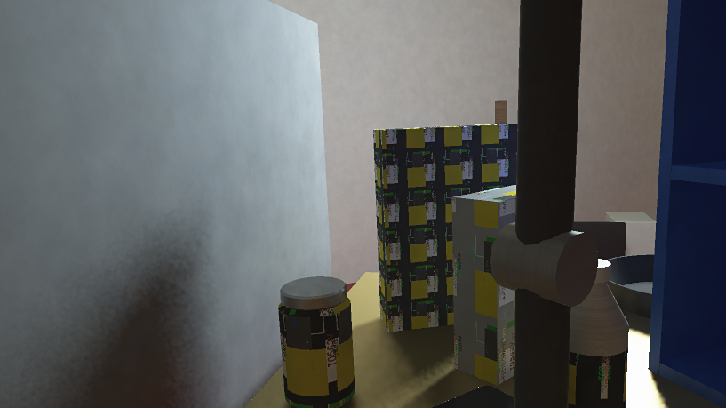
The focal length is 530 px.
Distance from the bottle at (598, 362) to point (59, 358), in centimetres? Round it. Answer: Approx. 43 cm
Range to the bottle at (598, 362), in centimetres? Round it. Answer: Approx. 42 cm
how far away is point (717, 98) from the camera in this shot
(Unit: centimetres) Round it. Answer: Approx. 56 cm
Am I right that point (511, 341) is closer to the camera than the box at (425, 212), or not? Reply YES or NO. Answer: YES
